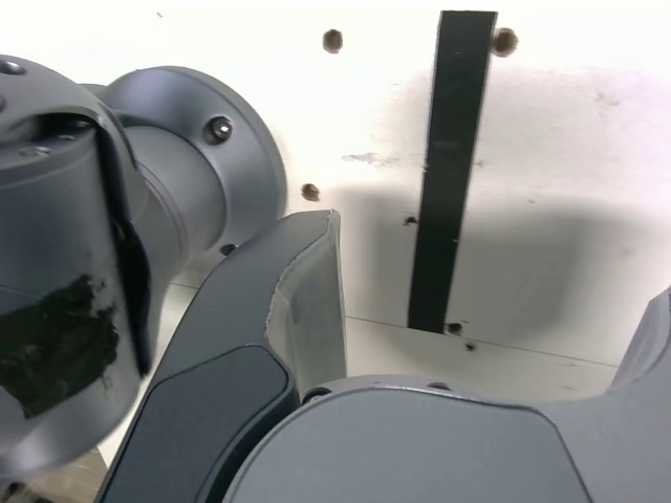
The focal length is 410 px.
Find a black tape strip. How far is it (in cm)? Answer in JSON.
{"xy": [464, 31], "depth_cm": 15.0}
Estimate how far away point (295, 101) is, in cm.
17.9
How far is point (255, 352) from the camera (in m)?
0.073
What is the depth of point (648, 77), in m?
0.142
